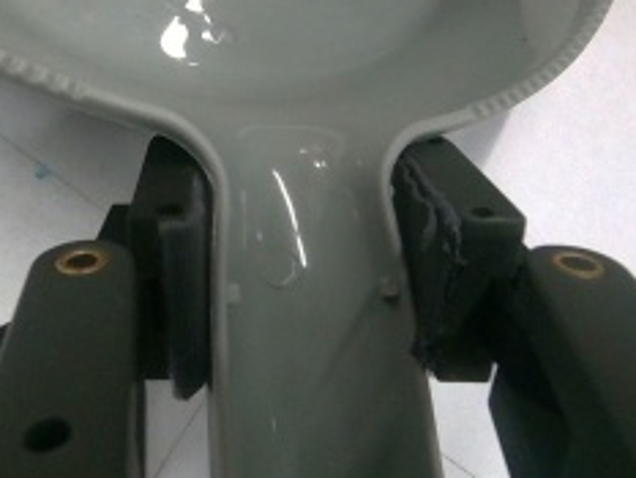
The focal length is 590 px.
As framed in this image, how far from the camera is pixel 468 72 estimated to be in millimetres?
114

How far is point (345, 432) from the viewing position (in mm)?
78

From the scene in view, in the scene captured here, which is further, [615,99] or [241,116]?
[615,99]

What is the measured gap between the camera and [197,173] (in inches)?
3.40

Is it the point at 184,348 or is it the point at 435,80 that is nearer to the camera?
the point at 184,348

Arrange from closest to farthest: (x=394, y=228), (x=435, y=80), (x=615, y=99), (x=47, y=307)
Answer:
(x=47, y=307), (x=394, y=228), (x=435, y=80), (x=615, y=99)

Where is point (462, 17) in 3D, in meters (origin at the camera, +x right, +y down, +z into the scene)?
(0.031, -0.048, 0.132)

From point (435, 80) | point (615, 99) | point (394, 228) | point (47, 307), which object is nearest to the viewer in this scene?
point (47, 307)

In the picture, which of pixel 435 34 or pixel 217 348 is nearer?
pixel 217 348

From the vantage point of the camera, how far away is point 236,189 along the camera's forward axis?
0.091m

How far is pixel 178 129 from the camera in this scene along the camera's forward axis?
0.287 ft

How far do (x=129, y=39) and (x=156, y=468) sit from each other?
8.0 centimetres

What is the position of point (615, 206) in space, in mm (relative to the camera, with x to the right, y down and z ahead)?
(77, -9, 162)

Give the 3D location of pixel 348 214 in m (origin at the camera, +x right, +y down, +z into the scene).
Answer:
(0.004, -0.004, 0.092)

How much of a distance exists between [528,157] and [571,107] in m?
0.021

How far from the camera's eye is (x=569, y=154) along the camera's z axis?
0.520 feet

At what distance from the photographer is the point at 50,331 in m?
0.063

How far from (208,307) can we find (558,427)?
4.6 centimetres

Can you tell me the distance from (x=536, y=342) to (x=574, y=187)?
0.096 meters

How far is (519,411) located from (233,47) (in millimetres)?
83

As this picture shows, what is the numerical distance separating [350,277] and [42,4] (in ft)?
0.243

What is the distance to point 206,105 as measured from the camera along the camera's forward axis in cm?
10.6

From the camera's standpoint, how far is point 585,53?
16.7 cm
